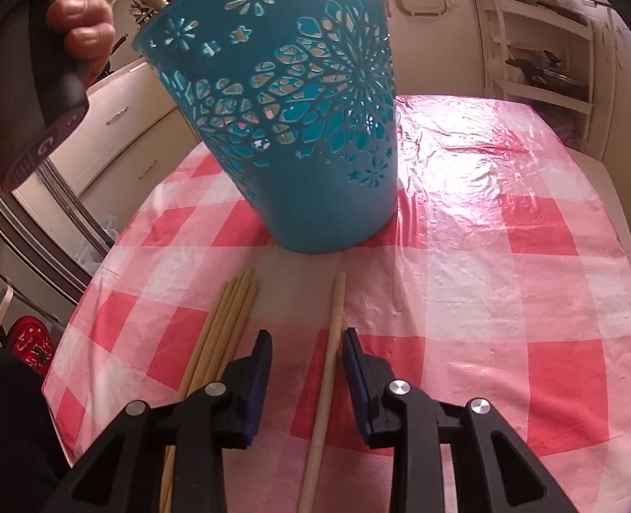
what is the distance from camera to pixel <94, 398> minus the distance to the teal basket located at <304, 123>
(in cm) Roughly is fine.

Roughly 3 centimetres.

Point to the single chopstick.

<324, 387>

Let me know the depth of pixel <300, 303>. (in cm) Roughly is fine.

Roughly 15 centimetres.

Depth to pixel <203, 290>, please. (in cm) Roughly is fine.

Roughly 18 centimetres.

